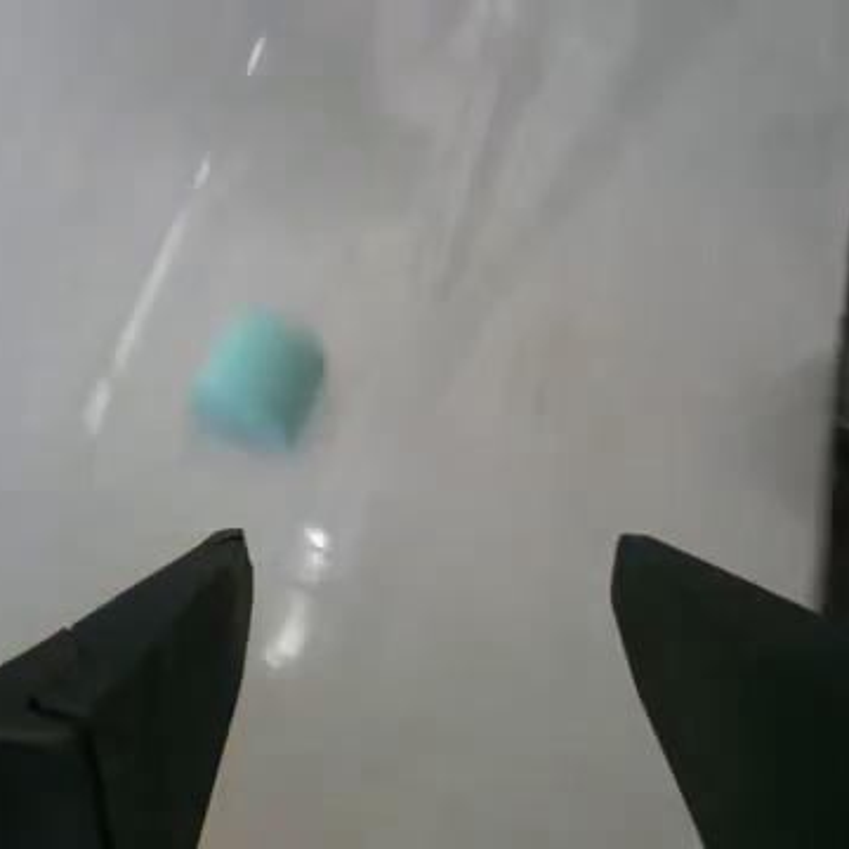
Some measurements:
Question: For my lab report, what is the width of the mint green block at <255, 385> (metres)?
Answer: 0.037

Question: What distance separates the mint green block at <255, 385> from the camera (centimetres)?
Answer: 24.1

